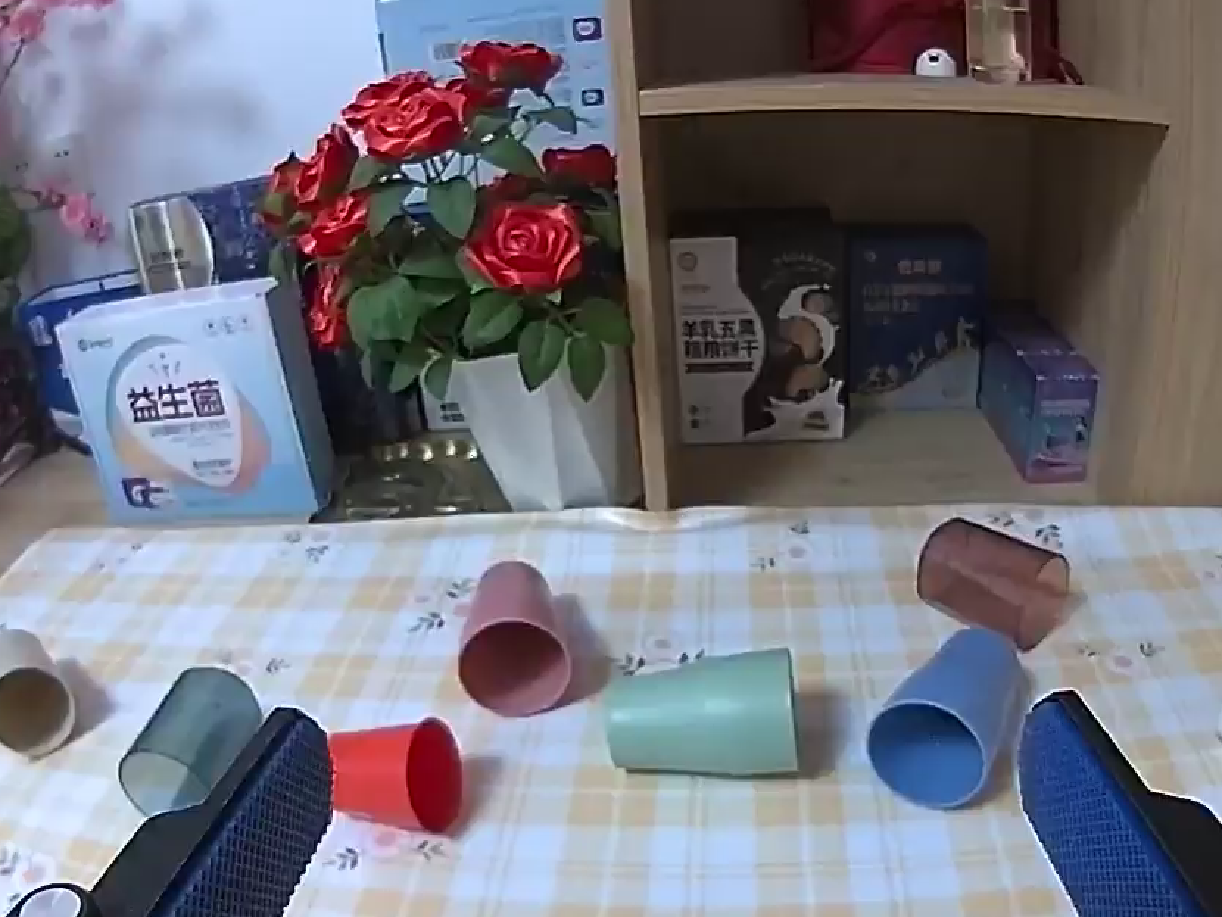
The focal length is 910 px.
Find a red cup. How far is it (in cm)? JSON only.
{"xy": [399, 776], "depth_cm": 44.6}
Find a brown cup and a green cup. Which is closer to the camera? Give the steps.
Brown cup: at (988, 577), depth: about 58.3 cm
Green cup: at (701, 717), depth: about 48.2 cm
Compare the depths: 48.2 < 58.3
Closer: green cup
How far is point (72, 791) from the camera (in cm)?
49.3
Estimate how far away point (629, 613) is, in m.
0.661
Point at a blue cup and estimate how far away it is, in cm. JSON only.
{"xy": [931, 763], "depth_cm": 49.3}
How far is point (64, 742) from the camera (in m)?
0.536
